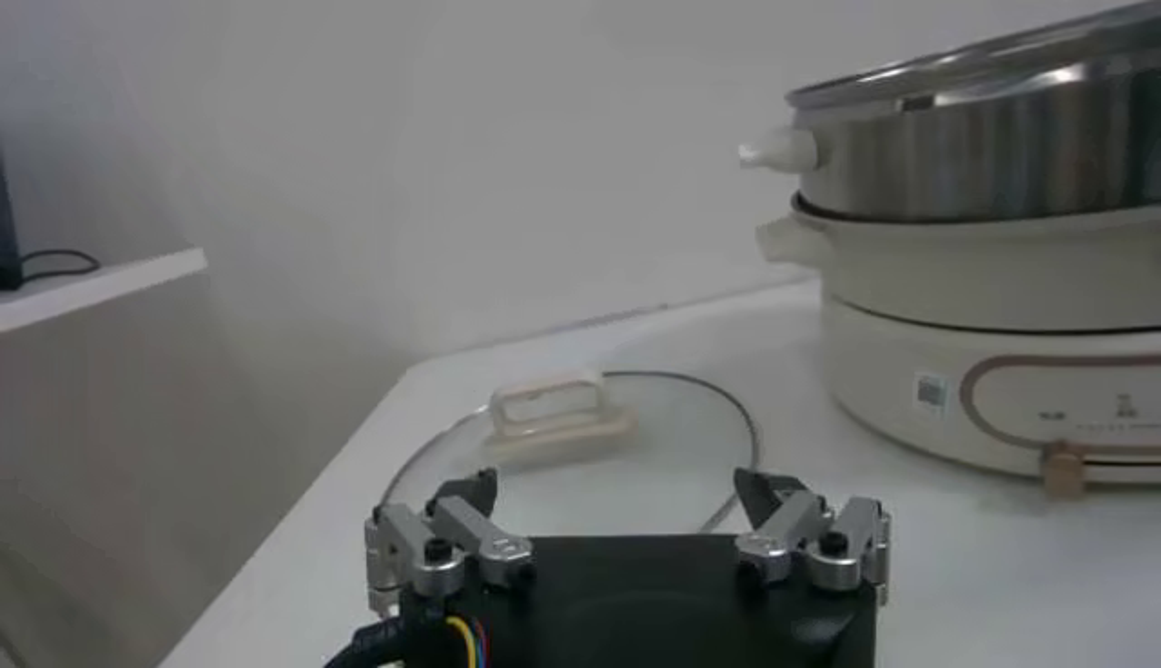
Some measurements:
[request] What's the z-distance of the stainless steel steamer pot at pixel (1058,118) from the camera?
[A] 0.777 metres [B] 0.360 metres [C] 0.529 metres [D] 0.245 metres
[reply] D
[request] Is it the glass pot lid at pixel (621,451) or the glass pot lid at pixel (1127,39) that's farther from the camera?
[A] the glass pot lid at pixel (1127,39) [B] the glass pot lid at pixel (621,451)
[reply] B
